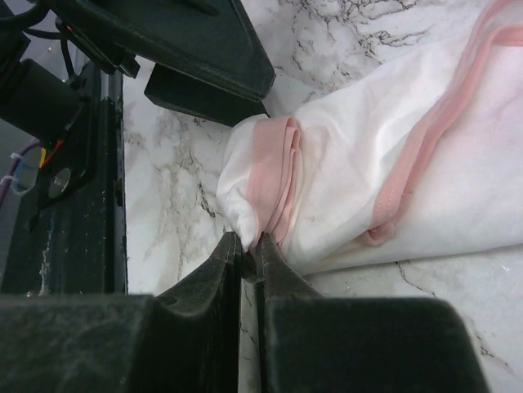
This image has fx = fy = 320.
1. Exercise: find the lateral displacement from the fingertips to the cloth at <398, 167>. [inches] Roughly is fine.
2 inches to the right
